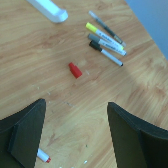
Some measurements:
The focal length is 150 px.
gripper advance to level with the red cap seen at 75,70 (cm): 13.9
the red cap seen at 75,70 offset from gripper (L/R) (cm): left by 0.4
